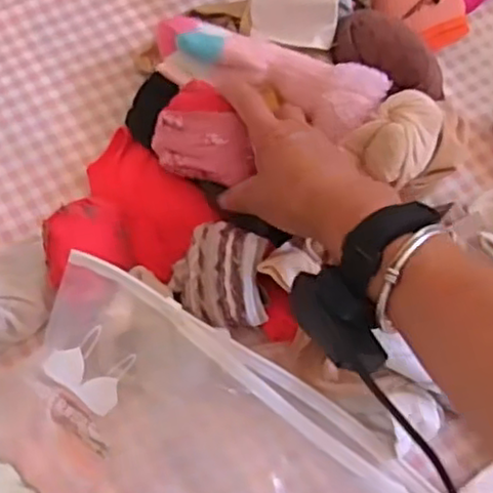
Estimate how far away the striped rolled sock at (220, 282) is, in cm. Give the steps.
Endpoints: (221, 221), (221, 329)
True size ~ 7.8 cm
Apparent size = 329 - 221 = 108 px
Focal length ~ 700 px
Distance = focal length * true size / apparent size = 700 * 7.8 / 108 = 50.6 cm
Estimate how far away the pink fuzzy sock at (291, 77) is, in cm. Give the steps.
Endpoints: (157, 41), (383, 102)
True size ~ 18.7 cm
Apparent size = sqrt((383 - 157)**2 + (102 - 41)**2) = 234 px
Distance = focal length * true size / apparent size = 700 * 18.7 / 234 = 55.9 cm
